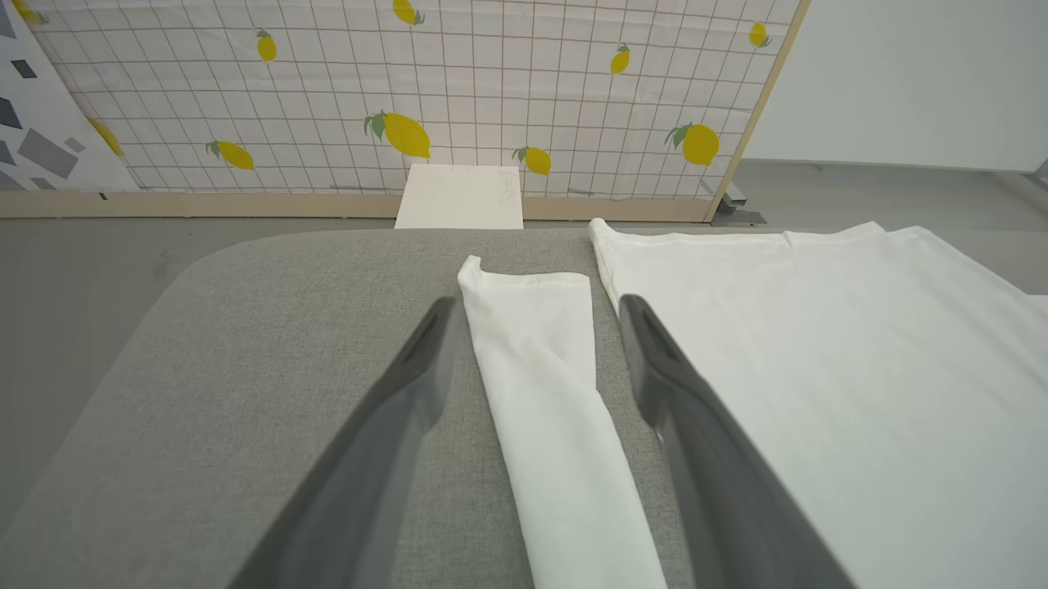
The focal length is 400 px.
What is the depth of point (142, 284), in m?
0.760
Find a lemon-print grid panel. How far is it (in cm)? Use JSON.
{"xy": [490, 81], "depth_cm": 71.7}
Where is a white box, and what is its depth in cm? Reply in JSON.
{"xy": [459, 196], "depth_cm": 76.6}
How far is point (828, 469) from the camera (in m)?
0.220
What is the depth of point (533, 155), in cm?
82.7
